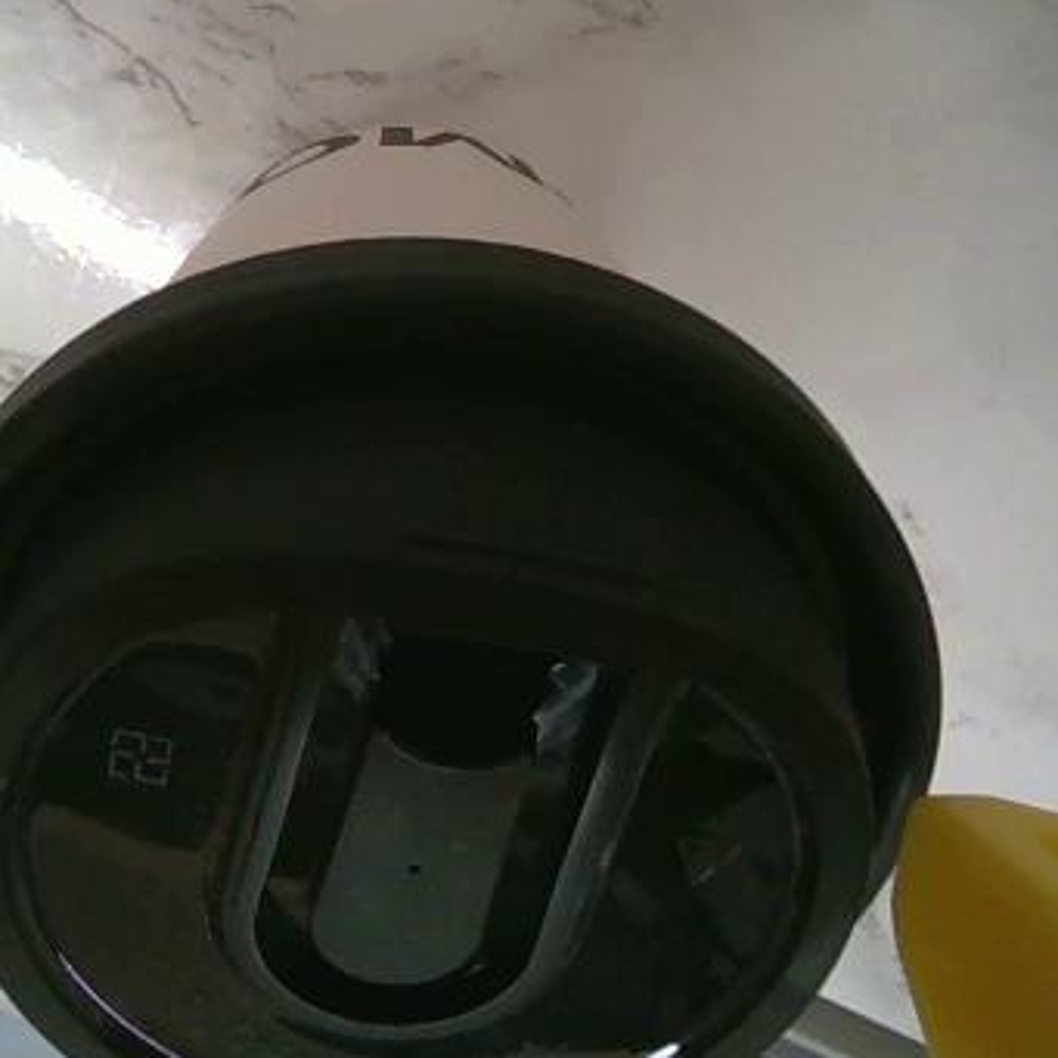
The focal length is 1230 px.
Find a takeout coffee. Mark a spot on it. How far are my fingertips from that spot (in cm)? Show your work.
Where the fingertips would meet: pixel (401, 850), depth ≈ 9.3 cm
Takeout coffee: pixel (411, 560), depth ≈ 7.5 cm
Ahead = object depth - fingertip depth = 7.5 - 9.3 = -1.8 cm
Right of the fingertips ≈ 0.0 cm
Down from the fingertips ≈ -2.5 cm
Straight-line distance = √(ahead² + right² + down²) = √((-1.8)² + 0.0² + (-2.5)²) = 3.1 cm
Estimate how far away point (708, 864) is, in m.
0.091
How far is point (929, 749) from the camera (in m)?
0.101
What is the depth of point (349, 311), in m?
0.087
